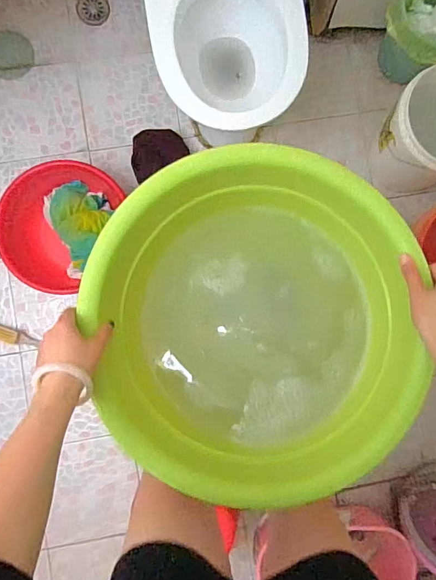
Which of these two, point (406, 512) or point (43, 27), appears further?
point (43, 27)

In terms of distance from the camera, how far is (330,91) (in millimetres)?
1219

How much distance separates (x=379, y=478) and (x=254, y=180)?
3.748 ft

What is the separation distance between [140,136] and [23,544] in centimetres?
104.8

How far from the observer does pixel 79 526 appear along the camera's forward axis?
123.3cm

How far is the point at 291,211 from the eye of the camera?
0.685m

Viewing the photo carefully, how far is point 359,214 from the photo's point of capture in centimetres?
57.5

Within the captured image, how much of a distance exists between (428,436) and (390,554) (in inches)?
14.56

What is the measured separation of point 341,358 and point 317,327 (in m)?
0.064

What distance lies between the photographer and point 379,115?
1268mm

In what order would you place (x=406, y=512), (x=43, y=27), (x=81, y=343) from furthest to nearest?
(x=43, y=27) → (x=406, y=512) → (x=81, y=343)

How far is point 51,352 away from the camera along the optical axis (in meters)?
0.510

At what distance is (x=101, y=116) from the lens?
1275mm

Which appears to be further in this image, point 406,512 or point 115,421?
point 406,512

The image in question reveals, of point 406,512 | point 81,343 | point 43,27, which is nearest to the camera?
point 81,343

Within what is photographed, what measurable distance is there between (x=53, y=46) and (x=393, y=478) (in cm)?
174.4

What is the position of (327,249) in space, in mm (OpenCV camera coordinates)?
(189, -70, 669)

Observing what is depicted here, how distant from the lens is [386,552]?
1.212 m

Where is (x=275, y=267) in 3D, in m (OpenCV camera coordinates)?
(0.099, -0.039, 0.671)

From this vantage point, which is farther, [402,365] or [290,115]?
[290,115]

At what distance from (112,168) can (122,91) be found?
25.7 cm

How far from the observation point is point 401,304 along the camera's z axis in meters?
0.580

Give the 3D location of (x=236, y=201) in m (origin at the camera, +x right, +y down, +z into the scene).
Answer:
(0.034, -0.156, 0.692)
